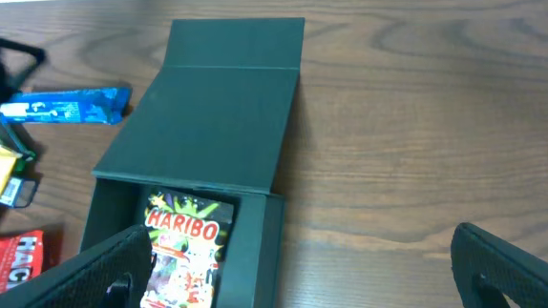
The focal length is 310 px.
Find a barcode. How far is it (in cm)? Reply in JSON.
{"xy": [11, 189], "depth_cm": 41.0}
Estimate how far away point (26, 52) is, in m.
0.32
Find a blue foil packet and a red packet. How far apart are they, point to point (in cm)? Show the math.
Blue foil packet: pixel (88, 106), depth ≈ 41.1 cm
Red packet: pixel (18, 250), depth ≈ 39.0 cm
Gap across the image ≈ 20.0 cm
Depth gap = 41.1 - 39.0 = 2.1 cm
Total distance = sqrt(gap across the image^2 + depth gap^2) = sqrt(20.0^2 + 2.1^2) = 20.1 cm
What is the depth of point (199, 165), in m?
0.33
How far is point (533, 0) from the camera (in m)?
0.38
